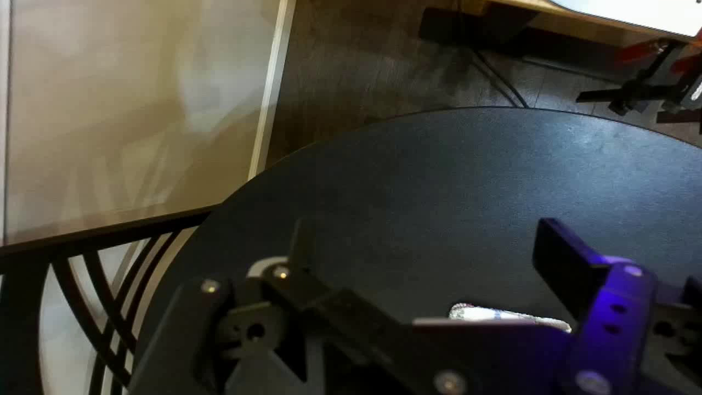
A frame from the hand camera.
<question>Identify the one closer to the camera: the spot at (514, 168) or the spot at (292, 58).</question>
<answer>the spot at (514, 168)</answer>
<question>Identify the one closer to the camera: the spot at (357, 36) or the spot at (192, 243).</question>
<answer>the spot at (192, 243)</answer>
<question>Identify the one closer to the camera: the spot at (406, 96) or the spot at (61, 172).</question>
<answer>the spot at (61, 172)</answer>
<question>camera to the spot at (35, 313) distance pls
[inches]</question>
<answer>21.6 inches</answer>
